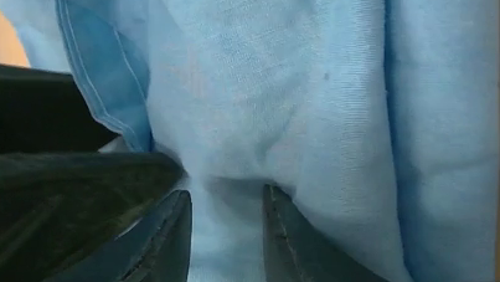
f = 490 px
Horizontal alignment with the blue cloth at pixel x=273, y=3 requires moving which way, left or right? right
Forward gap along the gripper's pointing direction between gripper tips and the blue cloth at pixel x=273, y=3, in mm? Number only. 14
